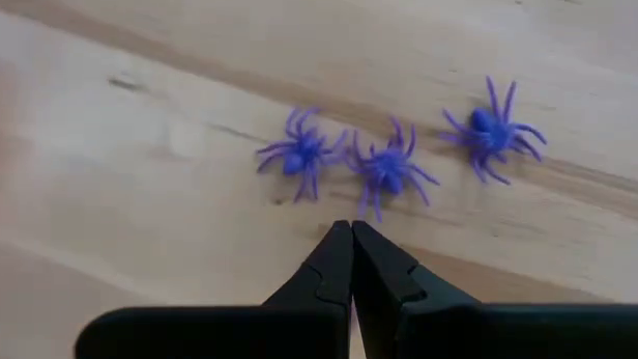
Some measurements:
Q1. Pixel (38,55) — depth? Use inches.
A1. about 5.0 in

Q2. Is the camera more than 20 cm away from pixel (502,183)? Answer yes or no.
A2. no

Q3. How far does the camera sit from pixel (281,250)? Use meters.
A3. about 0.124 m

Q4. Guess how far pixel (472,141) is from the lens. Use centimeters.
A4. about 11.4 cm

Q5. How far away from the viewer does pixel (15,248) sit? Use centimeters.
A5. about 13.5 cm

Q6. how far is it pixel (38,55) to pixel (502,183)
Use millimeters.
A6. about 178 mm

